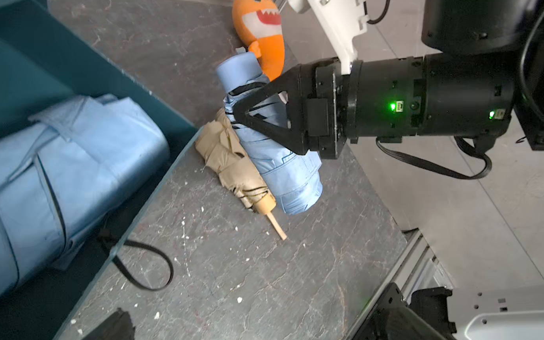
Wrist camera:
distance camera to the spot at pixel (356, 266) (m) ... 0.54
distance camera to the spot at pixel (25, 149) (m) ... 0.15
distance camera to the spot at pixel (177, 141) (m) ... 0.21
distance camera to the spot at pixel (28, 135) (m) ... 0.15
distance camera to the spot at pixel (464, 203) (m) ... 0.65
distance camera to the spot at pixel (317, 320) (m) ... 0.44
